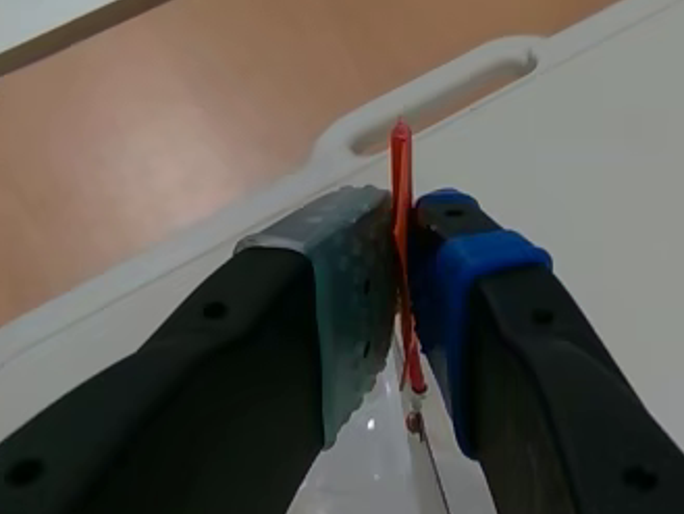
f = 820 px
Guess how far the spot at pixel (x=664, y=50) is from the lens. around 389 millimeters
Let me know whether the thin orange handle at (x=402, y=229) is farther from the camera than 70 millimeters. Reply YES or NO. YES
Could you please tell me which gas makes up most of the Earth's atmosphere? Nitrogen
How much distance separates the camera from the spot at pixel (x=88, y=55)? around 832 millimeters
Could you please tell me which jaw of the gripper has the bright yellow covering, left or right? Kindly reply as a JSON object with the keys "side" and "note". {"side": null, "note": "Neither jaw has a bright yellow covering; the brightly coloured one, on the right, is blue."}
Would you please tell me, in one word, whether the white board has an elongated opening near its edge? Yes
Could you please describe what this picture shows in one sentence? A gripper with dark jaws is holding a thin red object above a white board with a slot near its edge, which rests on a brown surface.
